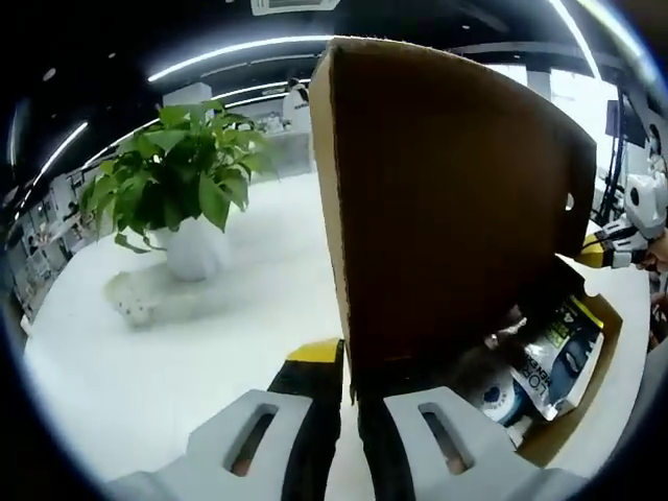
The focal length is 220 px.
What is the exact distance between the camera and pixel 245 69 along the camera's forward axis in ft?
12.200

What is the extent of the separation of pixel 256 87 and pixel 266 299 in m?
6.648

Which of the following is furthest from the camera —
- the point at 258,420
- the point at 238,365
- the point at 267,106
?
the point at 267,106

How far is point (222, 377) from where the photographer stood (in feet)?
0.643

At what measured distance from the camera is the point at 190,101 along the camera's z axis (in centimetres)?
338.0

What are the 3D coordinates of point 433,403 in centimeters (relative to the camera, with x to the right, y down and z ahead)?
(2.6, 4.7, 4.8)

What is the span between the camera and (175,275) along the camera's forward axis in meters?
0.340

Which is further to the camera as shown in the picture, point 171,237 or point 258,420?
point 171,237

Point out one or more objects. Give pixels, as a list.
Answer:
- upright lid (450,197)

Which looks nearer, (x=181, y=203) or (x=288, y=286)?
(x=181, y=203)

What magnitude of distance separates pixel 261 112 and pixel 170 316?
6.775 m

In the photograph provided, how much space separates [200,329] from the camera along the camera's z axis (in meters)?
0.255

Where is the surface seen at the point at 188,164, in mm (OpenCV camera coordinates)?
(-210, -105, 232)

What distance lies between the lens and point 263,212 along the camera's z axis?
1.908 feet

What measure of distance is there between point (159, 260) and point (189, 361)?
349mm

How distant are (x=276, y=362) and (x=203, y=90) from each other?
598.3cm

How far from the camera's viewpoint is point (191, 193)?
249mm

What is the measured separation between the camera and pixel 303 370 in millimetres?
76
